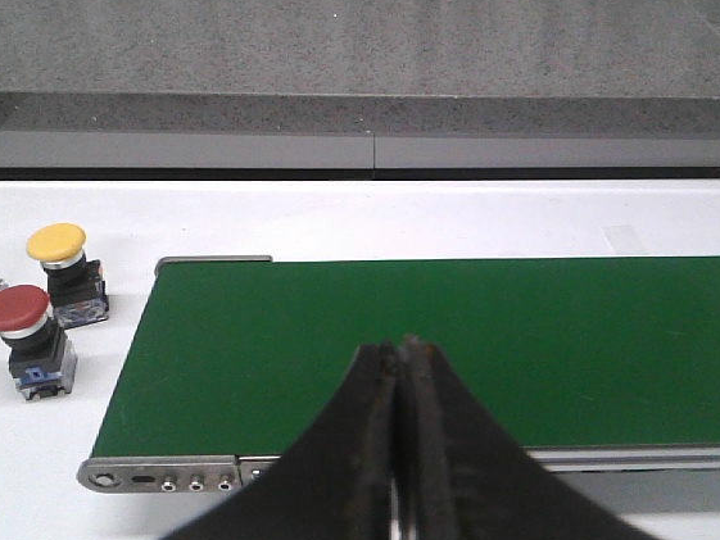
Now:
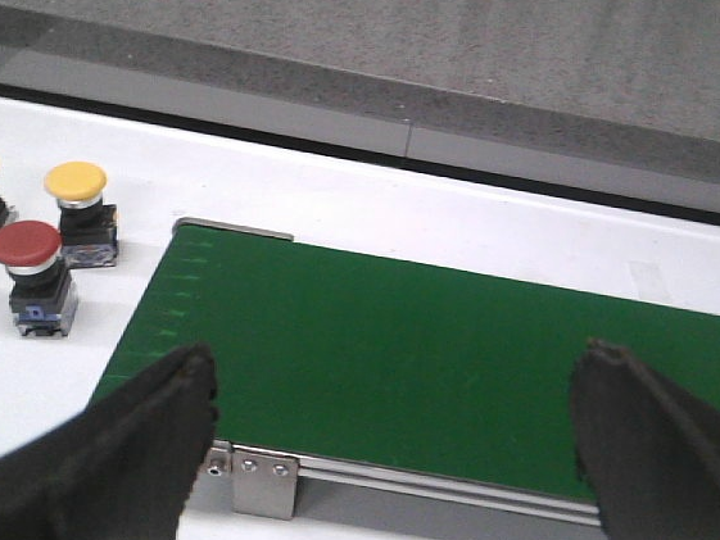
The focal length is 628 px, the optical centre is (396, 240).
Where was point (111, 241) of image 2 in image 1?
[99, 296]
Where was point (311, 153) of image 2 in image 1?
[282, 180]
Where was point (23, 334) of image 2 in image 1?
[28, 398]
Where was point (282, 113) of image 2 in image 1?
[249, 147]
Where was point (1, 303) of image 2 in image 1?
[3, 372]
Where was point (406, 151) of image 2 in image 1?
[374, 163]
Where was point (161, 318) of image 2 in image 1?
[153, 355]
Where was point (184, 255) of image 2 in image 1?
[169, 293]
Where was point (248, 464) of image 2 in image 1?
[256, 474]
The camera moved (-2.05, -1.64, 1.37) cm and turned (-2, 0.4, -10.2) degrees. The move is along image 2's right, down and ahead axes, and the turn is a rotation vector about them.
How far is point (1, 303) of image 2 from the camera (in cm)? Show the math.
Match in image 1: (3, 372)
Lens distortion: small
Without the rotation = (3, 372) rotated by (2, -0.4, 10.2) degrees = (-16, 278)
Parallax in y = 278 - 303 = -25 px
Pixels from centre = 278 - 240 = 38 px
Depth = (focal length · move down - pixels from centre · move ahead) / parallax = (628 · (-1.64) - 38 · 1.37) / (-25) = (-1029.92 - 52.06) / (-25) = -1081.98 / (-25) = 43.3 cm
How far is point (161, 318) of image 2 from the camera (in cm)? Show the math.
Match in image 1: (153, 355)
Lens distortion: small
Without the rotation = (153, 355) rotated by (2, -0.4, 10.2) degrees = (135, 288)
Parallax in y = 288 - 318 = -30 px
Pixels from centre = 288 - 240 = 48 px
Depth = (focal length · move down - pixels from centre · move ahead) / parallax = (628 · (-1.64) - 48 · 1.37) / (-30) = (-1029.92 - 65.76) / (-30) = -1095.68 / (-30) = 36.5 cm
